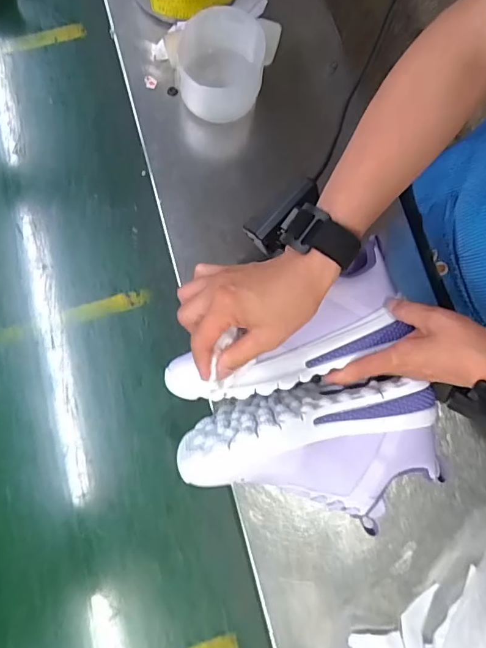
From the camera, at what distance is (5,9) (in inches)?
21.67

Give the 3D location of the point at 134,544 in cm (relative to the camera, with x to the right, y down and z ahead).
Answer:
(-10.9, 21.1, 50.2)

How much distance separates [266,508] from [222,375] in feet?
0.594

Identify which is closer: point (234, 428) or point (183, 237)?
point (234, 428)

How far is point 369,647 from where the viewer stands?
48.6 cm

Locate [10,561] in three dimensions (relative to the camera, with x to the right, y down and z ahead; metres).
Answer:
(-0.230, 0.225, 0.498)

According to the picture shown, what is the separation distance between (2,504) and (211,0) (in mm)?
582

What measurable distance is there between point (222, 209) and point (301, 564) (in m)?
0.358

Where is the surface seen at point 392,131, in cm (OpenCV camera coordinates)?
(10.8, -14.0, 30.4)

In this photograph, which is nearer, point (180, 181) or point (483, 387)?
point (483, 387)

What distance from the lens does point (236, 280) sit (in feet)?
1.103

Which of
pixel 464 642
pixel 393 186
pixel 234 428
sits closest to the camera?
pixel 393 186

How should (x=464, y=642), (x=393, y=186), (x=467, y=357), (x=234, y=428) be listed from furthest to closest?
(x=464, y=642), (x=234, y=428), (x=467, y=357), (x=393, y=186)

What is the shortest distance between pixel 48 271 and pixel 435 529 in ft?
1.602

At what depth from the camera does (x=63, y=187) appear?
1.649 feet

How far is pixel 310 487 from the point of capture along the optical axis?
1.367 ft

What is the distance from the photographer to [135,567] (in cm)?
50.1

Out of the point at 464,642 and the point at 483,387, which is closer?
the point at 483,387

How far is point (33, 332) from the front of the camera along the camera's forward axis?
498 millimetres

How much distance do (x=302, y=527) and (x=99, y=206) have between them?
398 mm

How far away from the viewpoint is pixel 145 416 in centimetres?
50.9

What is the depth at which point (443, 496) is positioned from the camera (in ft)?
1.683

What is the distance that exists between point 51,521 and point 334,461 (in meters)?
0.292
